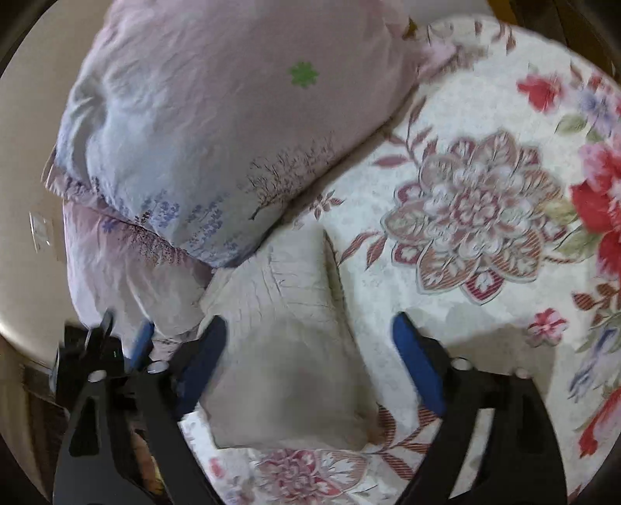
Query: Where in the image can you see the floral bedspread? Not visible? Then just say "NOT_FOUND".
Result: (466, 202)
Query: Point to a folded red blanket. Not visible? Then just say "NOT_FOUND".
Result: NOT_FOUND
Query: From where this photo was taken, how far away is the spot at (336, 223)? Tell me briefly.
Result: It's about 23.9 centimeters away.
